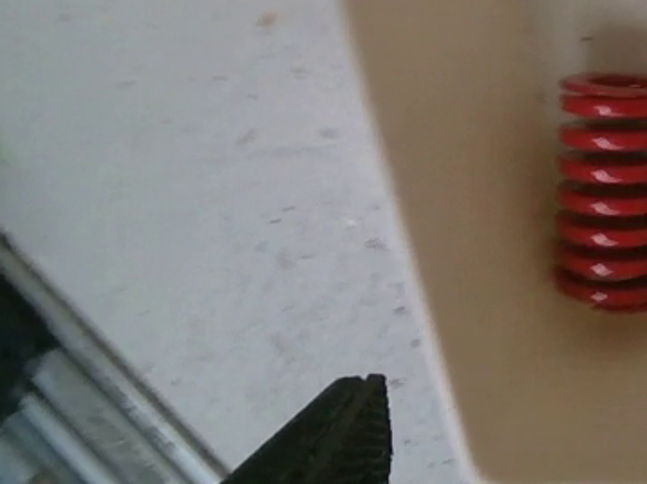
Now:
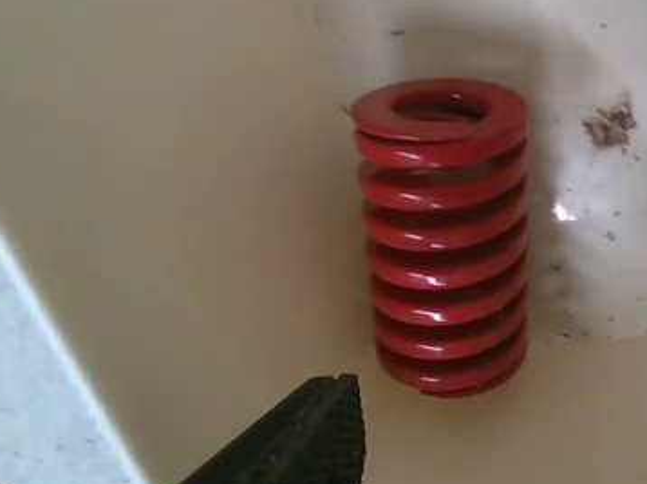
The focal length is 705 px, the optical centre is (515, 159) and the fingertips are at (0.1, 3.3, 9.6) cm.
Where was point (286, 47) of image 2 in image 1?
[507, 44]
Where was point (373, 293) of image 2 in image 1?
[558, 228]
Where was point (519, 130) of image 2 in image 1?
out of view
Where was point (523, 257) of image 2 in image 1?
out of view
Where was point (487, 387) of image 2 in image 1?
[642, 308]
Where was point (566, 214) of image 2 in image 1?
out of view
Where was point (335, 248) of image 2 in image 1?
[528, 198]
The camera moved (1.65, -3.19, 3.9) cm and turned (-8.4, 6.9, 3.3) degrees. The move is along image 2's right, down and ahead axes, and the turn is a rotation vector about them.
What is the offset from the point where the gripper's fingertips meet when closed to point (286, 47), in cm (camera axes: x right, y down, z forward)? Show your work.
In image 1: (507, 44)
Lens distortion: small
Corrected for the turn = (507, 44) rotated by (8.4, -6.9, -3.3) degrees = (410, -64)
Shift in x = 410 - 286 = 124 px
Pixels from centre = 410 - 515 = -105 px
Depth = (focal length * move right - pixels from centre * move ahead) / shift = (705 * 1.65 - (-105) * 3.9) / 124 = (1163.25 - (-409.5)) / 124 = 1572.75 / 124 = 12.7 cm
Right of the camera = (x - centre x) * depth / focal length = (286 - 515) * 12.7 / 705 = -4.1 cm
Down from the camera = (y - centre y) * depth / focal length = (47 - 159) * 12.7 / 705 = -2.0 cm
Offset = (right, down, depth) - fingertips = (-4.1, -2.0, 12.7) - (0.1, 3.3, 9.6) = (-4.2, -5.3, 3.1) cm
Between the fingers? no
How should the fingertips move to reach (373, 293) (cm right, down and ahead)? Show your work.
In image 1: (558, 228)
Lens distortion: small
Corrected for the turn = (558, 228) rotated by (8.4, -6.9, -3.3) degrees = (474, 124)
Shift in y = 124 - 293 = -169 px
Pixels from centre = 124 - 159 = -35 px
Depth = (focal length * move down - pixels from centre * move ahead) / shift = (705 * (-3.19) - (-35) * 3.9) / (-169) = (-2248.95 - (-136.5)) / (-169) = -2112.45 / (-169) = 12.5 cm
Right of the camera = (x - centre x) * depth / focal length = (373 - 515) * 12.5 / 705 = -2.5 cm
Down from the camera = (y - centre y) * depth / focal length = (293 - 159) * 12.5 / 705 = 2.4 cm
Offset = (right, down, depth) - fingertips = (-2.5, 2.4, 12.5) - (0.1, 3.3, 9.6) = (-2.6, -0.9, 2.9) cm
Between the fingers? no
